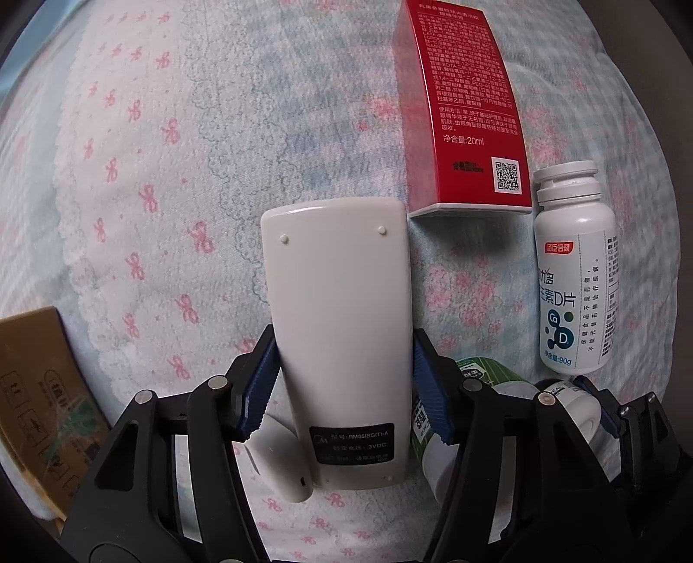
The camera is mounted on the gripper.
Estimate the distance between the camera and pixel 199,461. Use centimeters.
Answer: Around 4.6 cm.
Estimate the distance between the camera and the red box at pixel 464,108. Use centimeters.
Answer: Around 8.9 cm.
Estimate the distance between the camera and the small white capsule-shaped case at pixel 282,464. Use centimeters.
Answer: Around 11.3 cm.
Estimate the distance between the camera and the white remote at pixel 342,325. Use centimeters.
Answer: Around 10.3 cm.
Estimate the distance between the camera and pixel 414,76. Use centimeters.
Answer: Around 9.5 cm.
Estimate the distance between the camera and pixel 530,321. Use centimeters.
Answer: Around 13.2 cm.
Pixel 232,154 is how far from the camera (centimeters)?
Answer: Around 11.7 cm.
